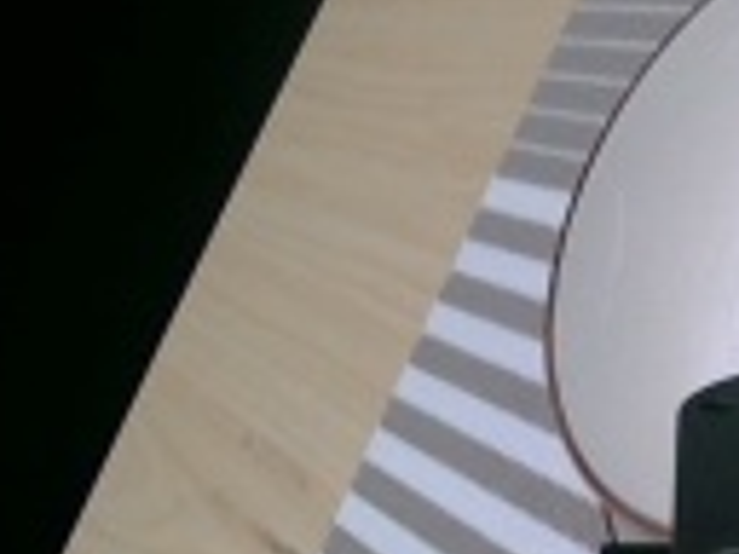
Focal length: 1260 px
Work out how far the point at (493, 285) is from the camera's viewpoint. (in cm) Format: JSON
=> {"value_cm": 39.8}
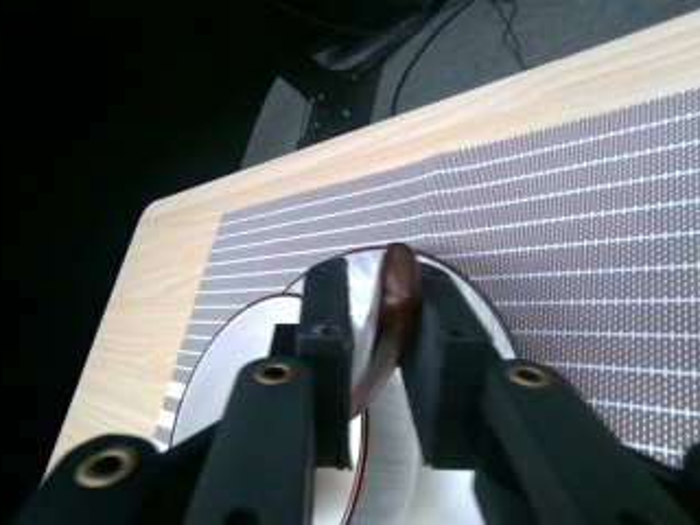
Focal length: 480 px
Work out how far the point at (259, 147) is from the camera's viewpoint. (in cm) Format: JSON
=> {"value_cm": 154.6}
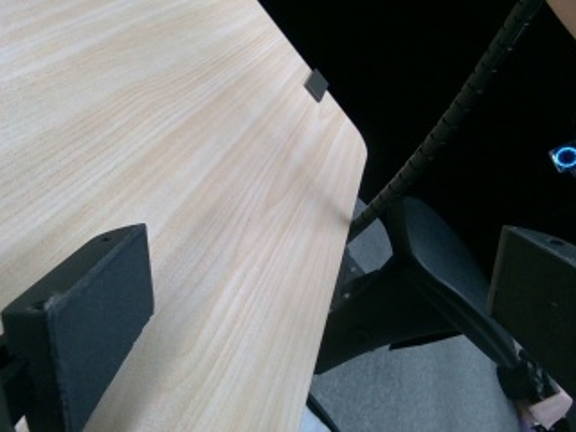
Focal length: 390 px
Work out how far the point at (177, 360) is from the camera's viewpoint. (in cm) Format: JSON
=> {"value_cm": 14.9}
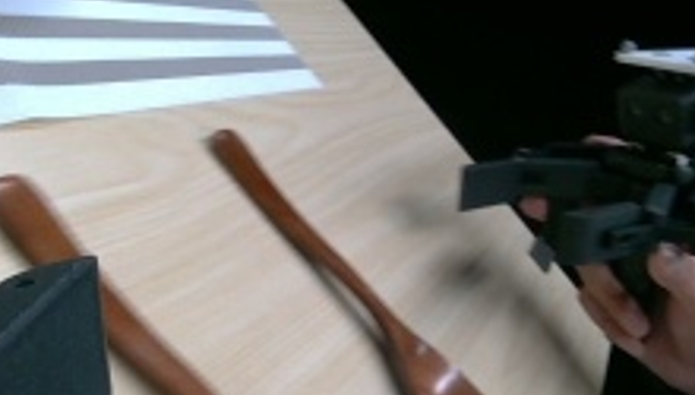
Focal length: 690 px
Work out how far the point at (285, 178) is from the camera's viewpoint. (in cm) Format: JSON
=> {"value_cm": 31.9}
